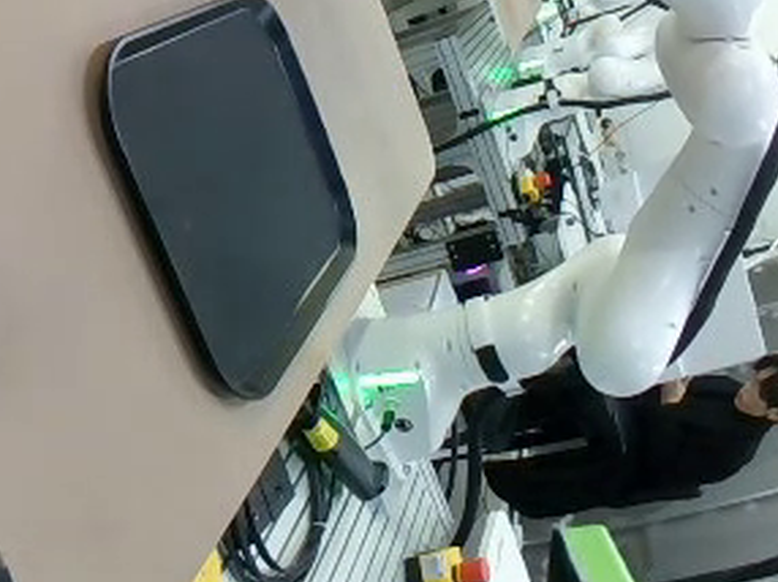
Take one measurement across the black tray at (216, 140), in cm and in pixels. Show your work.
Actual size ≈ 27.5 cm
Edges: (172, 24), (301, 347)
Size in pixels = √((301 - 172)² + (347 - 24)²) = 348 px
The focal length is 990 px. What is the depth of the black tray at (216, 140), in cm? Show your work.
Distance from the camera = focal length × actual size / size in pixels = 990 × 27.5 / 348 = 78.2 cm
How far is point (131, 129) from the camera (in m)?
0.636
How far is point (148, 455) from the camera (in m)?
0.562
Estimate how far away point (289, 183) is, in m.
0.892
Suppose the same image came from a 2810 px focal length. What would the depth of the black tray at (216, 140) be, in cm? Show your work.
Distance from the camera = focal length × actual size / size in pixels = 2810 × 27.5 / 348 = 222.1 cm
